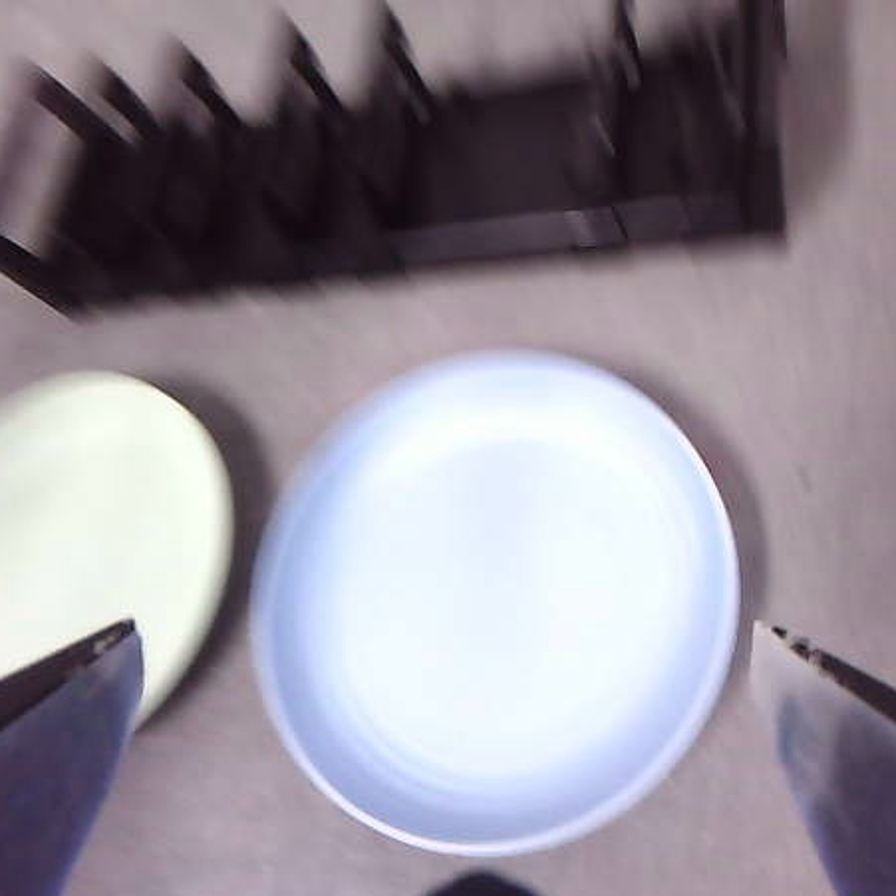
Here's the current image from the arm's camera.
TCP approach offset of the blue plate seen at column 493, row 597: 21.9 centimeters
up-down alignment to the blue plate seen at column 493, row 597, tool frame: 11.4 centimeters down
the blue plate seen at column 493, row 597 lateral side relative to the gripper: Right
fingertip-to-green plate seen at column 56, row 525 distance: 40.6 centimeters
